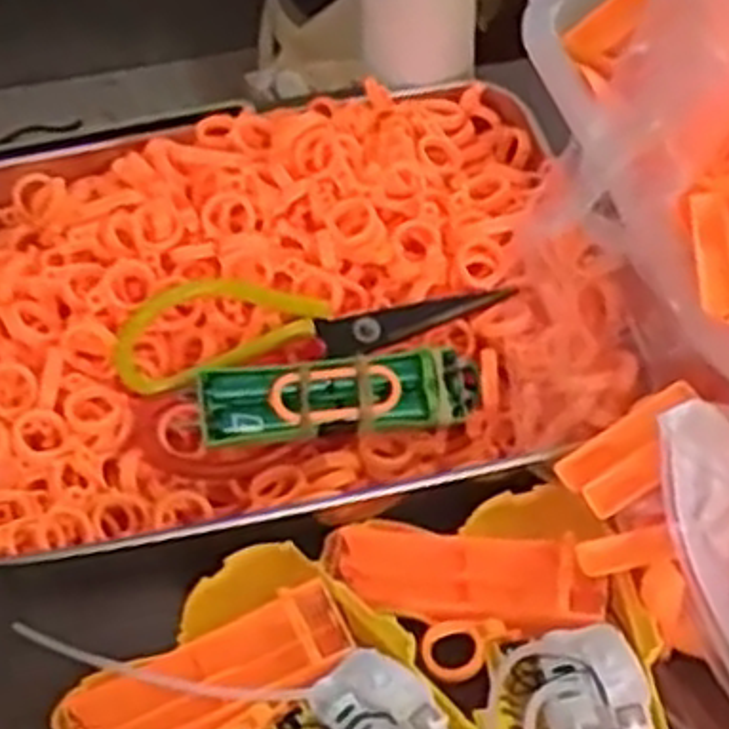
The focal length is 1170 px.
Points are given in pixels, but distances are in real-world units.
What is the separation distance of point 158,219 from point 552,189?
17.8 cm

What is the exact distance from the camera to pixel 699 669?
0.460m

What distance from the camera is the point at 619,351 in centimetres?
49.2

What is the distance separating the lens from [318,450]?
48.7 centimetres

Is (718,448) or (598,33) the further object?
(598,33)

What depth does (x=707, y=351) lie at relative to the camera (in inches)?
18.34

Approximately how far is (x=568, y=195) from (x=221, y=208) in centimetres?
15.8

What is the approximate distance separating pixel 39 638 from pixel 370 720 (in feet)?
0.500

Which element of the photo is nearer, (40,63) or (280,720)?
(280,720)

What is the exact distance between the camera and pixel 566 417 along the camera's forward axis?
0.482 m

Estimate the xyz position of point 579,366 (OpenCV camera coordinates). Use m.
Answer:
(0.089, 0.001, 0.489)

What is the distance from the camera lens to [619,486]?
1.459 ft

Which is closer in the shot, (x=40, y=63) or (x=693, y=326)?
(x=693, y=326)

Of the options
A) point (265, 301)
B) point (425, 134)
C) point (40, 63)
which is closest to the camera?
point (265, 301)

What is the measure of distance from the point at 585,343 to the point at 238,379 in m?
0.145

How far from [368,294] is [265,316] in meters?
0.050

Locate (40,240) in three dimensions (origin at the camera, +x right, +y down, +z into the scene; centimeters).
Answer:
(-15.6, -5.9, 56.7)

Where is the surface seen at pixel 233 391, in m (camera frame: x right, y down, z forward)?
(-0.054, 0.011, 0.480)

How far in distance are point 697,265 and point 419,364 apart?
0.382 feet

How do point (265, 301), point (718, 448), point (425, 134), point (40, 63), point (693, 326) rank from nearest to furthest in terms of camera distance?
point (718, 448)
point (693, 326)
point (265, 301)
point (425, 134)
point (40, 63)

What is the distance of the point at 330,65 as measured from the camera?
2.721 feet

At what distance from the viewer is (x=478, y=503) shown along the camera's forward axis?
487 millimetres

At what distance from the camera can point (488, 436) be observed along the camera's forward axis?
0.504 meters
